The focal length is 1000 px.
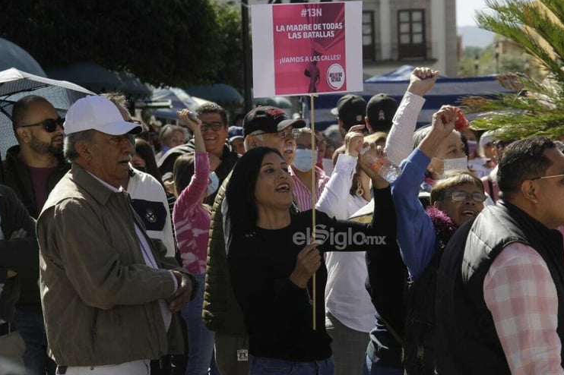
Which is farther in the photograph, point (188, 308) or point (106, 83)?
point (106, 83)

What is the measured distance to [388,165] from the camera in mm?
4723

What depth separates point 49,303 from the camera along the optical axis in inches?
173

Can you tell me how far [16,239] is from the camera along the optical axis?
17.0 feet

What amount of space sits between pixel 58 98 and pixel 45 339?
1983 millimetres

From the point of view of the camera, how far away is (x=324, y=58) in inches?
208

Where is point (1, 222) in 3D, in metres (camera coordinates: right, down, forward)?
(-1.48, 0.18, 5.32)

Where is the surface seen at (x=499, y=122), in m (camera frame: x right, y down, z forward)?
(1.58, -0.47, 7.31)

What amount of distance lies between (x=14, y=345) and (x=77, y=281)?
1167 mm

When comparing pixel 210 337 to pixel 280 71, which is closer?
pixel 280 71

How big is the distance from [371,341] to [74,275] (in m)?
1.52

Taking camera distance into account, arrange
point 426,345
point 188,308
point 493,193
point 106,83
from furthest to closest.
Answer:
point 106,83 → point 493,193 → point 188,308 → point 426,345

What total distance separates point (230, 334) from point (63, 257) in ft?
4.43

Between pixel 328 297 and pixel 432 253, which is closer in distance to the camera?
pixel 432 253

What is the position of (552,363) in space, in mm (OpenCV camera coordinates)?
(901, 588, 3331)

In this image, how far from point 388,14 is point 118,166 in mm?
59946

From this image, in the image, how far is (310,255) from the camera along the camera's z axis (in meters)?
4.51

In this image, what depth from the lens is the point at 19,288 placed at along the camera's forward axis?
5.33m

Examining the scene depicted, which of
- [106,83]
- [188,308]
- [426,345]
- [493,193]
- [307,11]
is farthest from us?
[106,83]

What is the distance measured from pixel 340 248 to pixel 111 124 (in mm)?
1216

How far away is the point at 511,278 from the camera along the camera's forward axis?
339 cm

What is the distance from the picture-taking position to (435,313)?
393cm

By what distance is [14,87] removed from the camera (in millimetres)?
6732
